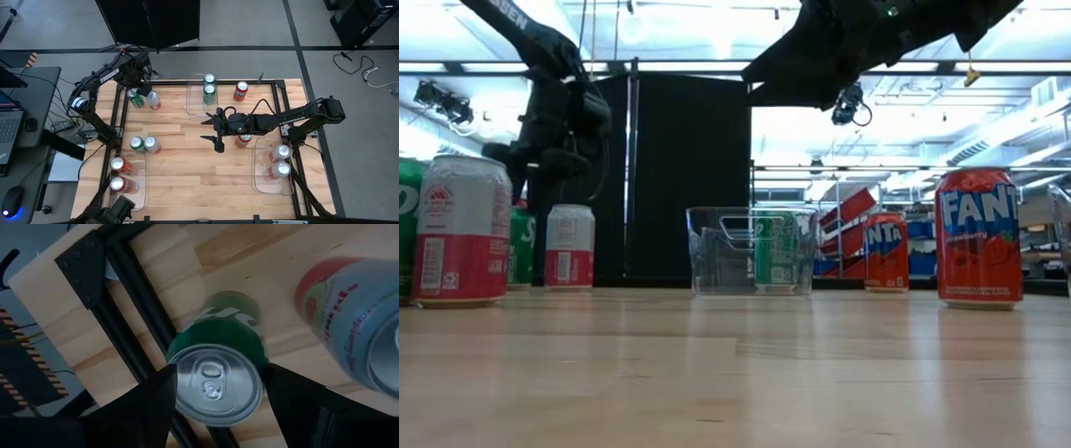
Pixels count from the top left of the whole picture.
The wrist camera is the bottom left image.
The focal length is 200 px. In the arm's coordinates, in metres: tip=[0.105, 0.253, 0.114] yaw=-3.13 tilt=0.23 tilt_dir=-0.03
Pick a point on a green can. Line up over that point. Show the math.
Green can: pixel (217, 373)
Going straight down, the gripper lands at: (219, 372)
Gap right in the image ~ 0.000 m
Gap up in the image ~ -0.001 m
Image right, in the arm's axes = (cos(yaw), sin(yaw)) = (cos(-3.13), sin(-3.13)) = (-1.000, -0.012)
Image up, in the arm's axes = (-sin(yaw), cos(yaw)) = (0.012, -1.000)
Move = gap right * image right + gap up * image up = 0.000 * (-1.000, -0.012) + (-0.001) * (0.012, -1.000) = (0.000, 0.001) m
Target = tip + move = (0.105, 0.253) + (0.000, 0.001) = (0.105, 0.254) m
Distance to move = sqrt(0.000**2 + 0.001**2) = 0.001 m
Lined up to begin with (within 0.02 m)? 0.001 < 0.02, so yes
